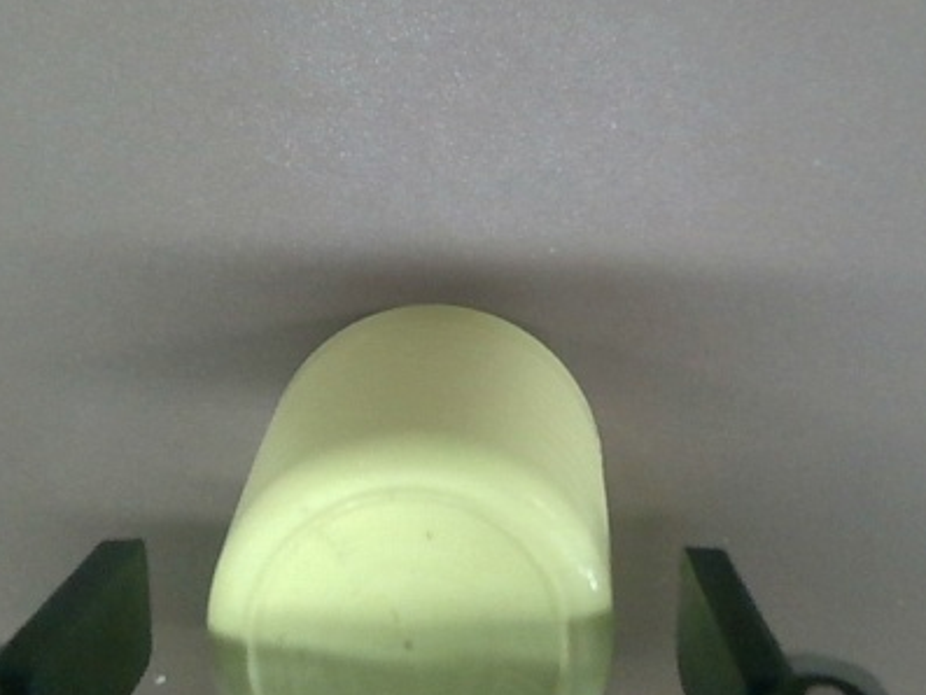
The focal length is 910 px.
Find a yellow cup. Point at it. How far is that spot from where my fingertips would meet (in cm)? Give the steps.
Where the fingertips would meet: at (422, 570), depth ~ 16.4 cm
Yellow cup: at (411, 609), depth ~ 11.9 cm
Forward = object depth - fingertip depth = 11.9 - 16.4 = -4.5 cm
Right of the fingertips ~ 0.2 cm
Down from the fingertips ~ -1.1 cm
Distance = sqrt(forward**2 + right**2 + down**2) = sqrt((-4.5)**2 + 0.2**2 + (-1.1)**2) = 4.6 cm
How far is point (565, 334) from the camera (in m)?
0.201
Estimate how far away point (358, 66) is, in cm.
19.9
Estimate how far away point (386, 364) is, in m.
0.158
